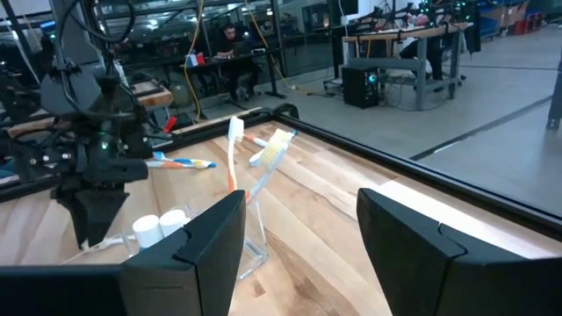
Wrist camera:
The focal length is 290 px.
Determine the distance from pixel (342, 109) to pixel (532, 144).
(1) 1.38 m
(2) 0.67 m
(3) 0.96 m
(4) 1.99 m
4
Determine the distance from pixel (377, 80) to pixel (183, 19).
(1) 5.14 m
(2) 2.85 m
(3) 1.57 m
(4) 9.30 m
2
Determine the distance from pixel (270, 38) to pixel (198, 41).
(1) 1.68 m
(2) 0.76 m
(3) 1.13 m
3
